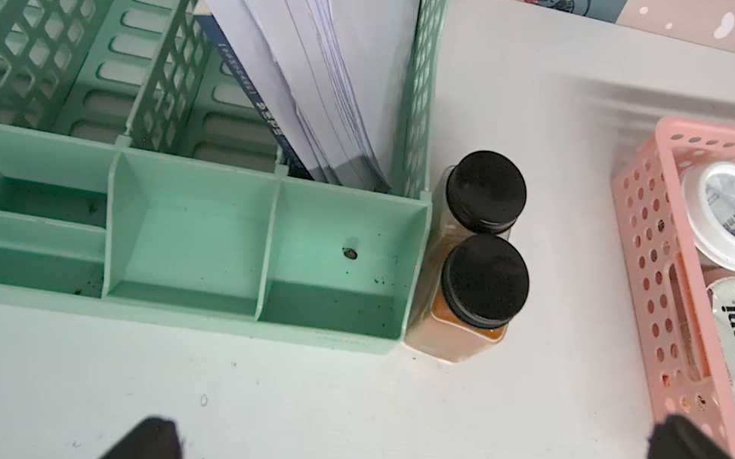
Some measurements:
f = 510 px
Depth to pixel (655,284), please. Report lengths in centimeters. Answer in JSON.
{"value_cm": 34.4}
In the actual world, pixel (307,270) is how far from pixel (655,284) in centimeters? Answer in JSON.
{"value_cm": 23.8}
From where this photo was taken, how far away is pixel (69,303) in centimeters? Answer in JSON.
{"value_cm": 30.2}
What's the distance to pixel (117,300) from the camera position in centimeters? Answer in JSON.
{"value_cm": 29.2}
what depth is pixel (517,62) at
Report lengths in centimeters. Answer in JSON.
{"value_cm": 43.7}
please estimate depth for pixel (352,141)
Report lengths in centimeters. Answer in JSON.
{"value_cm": 31.3}
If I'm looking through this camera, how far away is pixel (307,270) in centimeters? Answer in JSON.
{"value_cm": 35.1}
